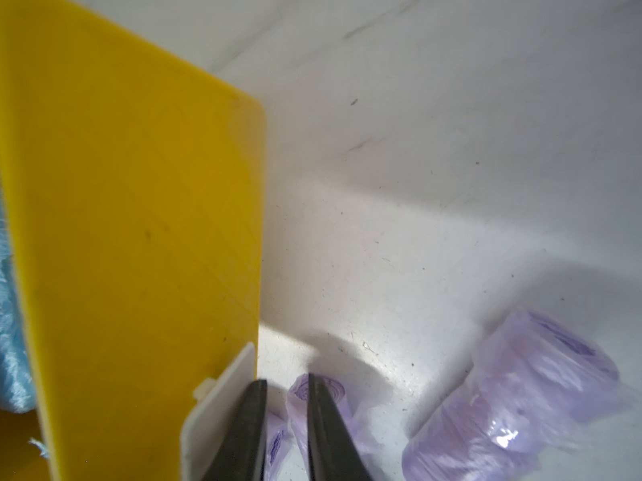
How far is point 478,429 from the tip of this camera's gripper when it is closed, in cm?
9.1

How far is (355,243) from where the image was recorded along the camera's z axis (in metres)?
0.159

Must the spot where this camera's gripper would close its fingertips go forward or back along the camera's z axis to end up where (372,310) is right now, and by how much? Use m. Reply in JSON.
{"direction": "forward", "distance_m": 0.069}

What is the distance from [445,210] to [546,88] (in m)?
0.057

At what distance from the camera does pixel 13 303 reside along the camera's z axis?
0.360ft

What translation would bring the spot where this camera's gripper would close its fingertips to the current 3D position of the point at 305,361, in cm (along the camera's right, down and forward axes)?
(0.0, 2.8, 9.3)

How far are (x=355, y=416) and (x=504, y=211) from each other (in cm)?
14.1

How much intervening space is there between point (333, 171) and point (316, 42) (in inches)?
2.57

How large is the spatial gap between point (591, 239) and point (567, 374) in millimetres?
53

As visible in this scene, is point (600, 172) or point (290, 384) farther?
point (290, 384)

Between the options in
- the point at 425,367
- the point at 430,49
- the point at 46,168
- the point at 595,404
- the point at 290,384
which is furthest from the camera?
the point at 290,384

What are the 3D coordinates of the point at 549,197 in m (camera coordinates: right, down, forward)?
(0.095, -0.017, 0.128)

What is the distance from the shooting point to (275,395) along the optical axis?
203mm

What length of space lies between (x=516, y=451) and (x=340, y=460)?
10.4 centimetres

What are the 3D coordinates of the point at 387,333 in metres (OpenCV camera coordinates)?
(0.037, 0.051, 0.163)

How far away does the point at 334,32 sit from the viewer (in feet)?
0.472

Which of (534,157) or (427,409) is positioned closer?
(534,157)

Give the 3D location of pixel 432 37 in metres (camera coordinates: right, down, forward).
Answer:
(0.050, -0.087, 0.131)

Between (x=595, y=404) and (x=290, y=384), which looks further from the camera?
(x=290, y=384)

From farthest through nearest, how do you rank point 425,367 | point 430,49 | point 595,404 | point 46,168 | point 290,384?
point 290,384 > point 425,367 > point 430,49 > point 595,404 > point 46,168

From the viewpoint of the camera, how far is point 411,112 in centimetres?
13.9

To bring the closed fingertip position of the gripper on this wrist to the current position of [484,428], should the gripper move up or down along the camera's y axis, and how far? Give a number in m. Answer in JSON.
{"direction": "down", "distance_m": 0.026}

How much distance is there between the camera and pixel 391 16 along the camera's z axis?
13.5 centimetres

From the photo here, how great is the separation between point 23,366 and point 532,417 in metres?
0.231

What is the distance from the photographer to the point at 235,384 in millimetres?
83

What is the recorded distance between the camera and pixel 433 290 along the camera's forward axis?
149 millimetres

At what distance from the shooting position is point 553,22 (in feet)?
0.388
